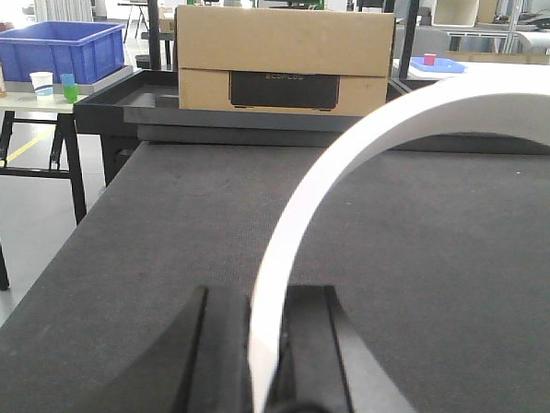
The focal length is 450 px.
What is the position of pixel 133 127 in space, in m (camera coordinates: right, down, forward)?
(-0.436, -0.242, 1.372)

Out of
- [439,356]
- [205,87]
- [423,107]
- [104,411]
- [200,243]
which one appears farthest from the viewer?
[205,87]

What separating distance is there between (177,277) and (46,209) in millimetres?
2132

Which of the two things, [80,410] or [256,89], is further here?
[256,89]

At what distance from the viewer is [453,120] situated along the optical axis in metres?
0.149

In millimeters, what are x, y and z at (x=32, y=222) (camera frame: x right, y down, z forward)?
(-1230, 82, 2279)

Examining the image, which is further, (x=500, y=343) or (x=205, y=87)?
(x=205, y=87)

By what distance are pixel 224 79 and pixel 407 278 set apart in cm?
60.4

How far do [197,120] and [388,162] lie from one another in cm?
42.4

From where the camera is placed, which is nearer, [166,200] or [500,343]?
[500,343]

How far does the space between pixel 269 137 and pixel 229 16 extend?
0.271 metres

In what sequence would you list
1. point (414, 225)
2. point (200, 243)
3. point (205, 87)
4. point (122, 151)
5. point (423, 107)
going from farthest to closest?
point (122, 151), point (205, 87), point (414, 225), point (200, 243), point (423, 107)

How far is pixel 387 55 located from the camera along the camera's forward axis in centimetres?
98.3

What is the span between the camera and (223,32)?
94.6 cm

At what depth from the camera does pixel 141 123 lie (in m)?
0.979

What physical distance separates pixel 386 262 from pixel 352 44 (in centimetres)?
53.9

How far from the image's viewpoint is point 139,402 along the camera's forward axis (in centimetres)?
7.0

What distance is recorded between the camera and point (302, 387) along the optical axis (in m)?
0.075

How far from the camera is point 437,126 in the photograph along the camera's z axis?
150 mm

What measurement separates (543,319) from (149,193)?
606 mm

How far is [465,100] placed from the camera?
0.137 metres

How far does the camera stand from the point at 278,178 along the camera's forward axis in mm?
875

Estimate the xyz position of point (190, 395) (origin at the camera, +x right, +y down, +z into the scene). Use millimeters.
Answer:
(-14, 30, 74)
